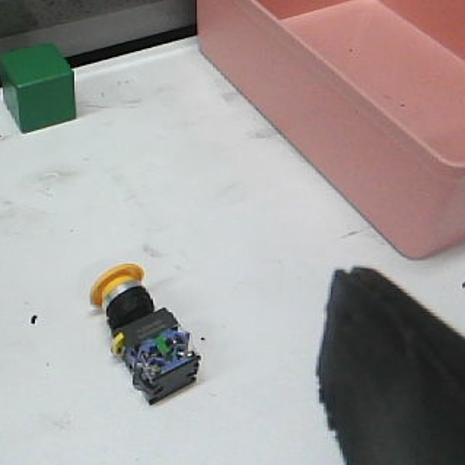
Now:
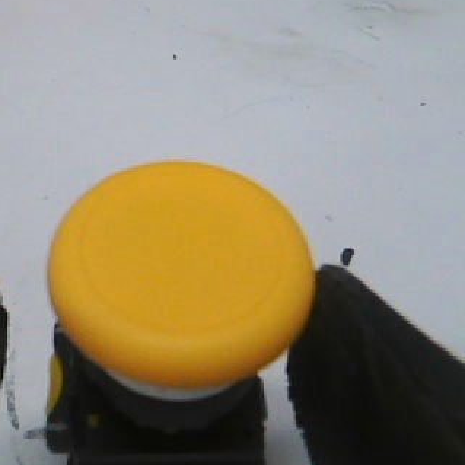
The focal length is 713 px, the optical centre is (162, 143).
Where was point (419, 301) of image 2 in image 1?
[63, 330]
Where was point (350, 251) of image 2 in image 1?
[35, 317]
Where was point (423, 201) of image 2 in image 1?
[68, 283]
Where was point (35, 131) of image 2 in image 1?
out of view
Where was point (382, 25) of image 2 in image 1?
[54, 186]
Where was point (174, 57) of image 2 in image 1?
out of view
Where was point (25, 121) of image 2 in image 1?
out of view
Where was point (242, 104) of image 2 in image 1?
out of view
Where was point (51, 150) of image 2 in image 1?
out of view
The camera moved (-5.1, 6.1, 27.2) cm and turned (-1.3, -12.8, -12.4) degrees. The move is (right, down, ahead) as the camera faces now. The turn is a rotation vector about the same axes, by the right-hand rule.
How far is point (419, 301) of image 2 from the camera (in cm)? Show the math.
Match in image 1: (63, 330)
Lens distortion: small
Without the rotation = (63, 330) rotated by (1.3, 12.8, 12.4) degrees = (186, 303)
Shift in x = 186 − 419 = -233 px
Pixels from centre = 186 − 162 = 24 px
Depth = (focal length × move right − pixels from centre × move ahead) / shift = (713 × (-5.1) − 24 × 27.2) / (-233) = (-3636.3 − 652.8) / (-233) = -4289.1 / (-233) = 18.4 cm
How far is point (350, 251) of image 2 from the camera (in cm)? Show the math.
Match in image 1: (35, 317)
Lens distortion: small
Without the rotation = (35, 317) rotated by (1.3, 12.8, 12.4) degrees = (163, 283)
Shift in x = 163 − 350 = -187 px
Pixels from centre = 163 − 162 = 1 px
Depth = (focal length × move right − pixels from centre × move ahead) / shift = (713 × (-5.1) − 1 × 27.2) / (-187) = (-3636.3 − 27.2) / (-187) = -3663.5 / (-187) = 19.6 cm
